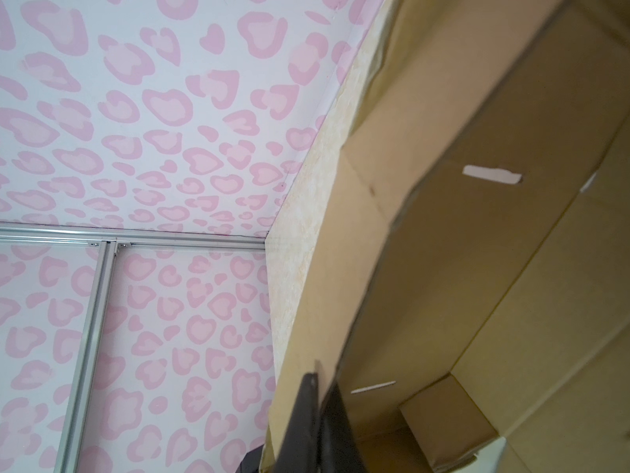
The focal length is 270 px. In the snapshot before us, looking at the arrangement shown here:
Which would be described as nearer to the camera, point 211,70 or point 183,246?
point 211,70

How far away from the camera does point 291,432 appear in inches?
2.65

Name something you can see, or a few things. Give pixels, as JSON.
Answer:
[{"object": "small slit", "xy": [491, 174]}]

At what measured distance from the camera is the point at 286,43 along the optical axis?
38.0 centimetres

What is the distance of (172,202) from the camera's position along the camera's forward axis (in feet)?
2.09

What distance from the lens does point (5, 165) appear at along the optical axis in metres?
0.48

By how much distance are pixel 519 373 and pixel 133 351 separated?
2.414ft

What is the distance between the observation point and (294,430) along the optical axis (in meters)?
0.07

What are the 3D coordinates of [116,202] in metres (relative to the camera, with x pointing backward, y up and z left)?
(-0.606, 0.073, 0.452)

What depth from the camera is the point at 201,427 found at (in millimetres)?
612

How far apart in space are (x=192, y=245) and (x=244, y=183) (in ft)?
0.89

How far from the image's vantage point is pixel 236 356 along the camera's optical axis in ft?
2.30

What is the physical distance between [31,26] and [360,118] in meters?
0.49

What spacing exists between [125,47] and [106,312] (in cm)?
53.7

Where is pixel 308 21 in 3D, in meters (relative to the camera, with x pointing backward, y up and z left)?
(-0.359, 0.271, 0.009)

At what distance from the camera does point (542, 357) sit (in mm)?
166

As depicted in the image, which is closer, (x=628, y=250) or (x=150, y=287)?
(x=628, y=250)

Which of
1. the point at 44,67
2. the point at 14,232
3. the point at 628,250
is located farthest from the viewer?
the point at 14,232
